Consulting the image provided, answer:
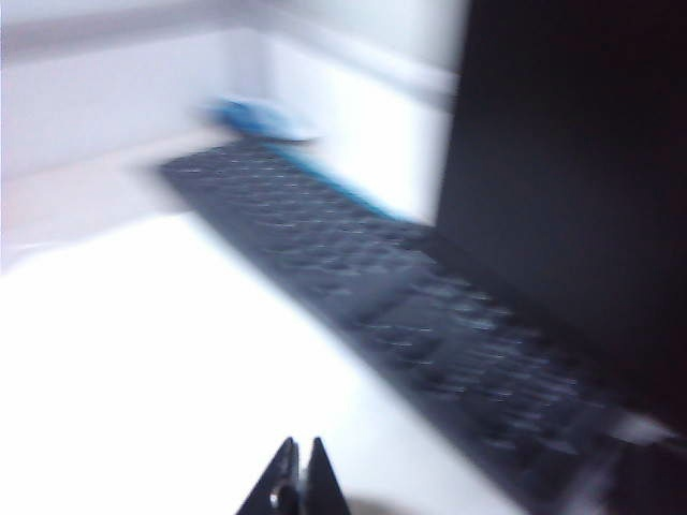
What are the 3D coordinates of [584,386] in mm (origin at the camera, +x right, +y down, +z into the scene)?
(142, 79, 296)

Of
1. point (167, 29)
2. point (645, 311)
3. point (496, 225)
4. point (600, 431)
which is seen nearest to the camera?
point (645, 311)

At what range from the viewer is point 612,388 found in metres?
0.30

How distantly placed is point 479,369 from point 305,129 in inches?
18.40

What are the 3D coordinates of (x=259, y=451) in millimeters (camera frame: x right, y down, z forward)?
(-53, 114, 285)

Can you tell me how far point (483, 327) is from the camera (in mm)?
332

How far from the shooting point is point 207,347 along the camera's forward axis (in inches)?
13.49

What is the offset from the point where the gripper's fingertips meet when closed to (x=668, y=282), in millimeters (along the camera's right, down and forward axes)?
(131, -27, 92)

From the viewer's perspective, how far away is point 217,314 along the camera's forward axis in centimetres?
36.7

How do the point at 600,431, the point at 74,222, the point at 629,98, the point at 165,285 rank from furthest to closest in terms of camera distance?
the point at 74,222 → the point at 165,285 → the point at 600,431 → the point at 629,98

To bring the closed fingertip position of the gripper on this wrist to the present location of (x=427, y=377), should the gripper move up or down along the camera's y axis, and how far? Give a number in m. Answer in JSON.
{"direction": "down", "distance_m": 0.037}

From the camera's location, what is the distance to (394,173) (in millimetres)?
568

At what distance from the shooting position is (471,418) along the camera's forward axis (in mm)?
277

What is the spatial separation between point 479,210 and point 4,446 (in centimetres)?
29.9

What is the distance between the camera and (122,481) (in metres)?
0.27

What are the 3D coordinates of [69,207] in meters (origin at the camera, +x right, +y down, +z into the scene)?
(-0.302, -0.052, 0.528)

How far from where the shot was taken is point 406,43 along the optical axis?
0.50 metres

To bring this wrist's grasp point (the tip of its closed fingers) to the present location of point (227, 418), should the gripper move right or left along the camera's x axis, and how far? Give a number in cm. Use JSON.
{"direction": "left", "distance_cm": 6.6}

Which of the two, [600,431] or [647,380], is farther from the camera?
[600,431]

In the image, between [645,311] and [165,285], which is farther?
[165,285]

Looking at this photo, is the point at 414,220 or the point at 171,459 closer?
the point at 171,459

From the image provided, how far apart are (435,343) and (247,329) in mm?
136

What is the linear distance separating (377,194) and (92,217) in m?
0.31

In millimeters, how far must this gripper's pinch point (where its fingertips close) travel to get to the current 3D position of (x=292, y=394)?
228

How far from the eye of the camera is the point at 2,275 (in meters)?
0.39

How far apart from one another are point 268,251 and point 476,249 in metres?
0.18

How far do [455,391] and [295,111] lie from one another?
1.694 ft
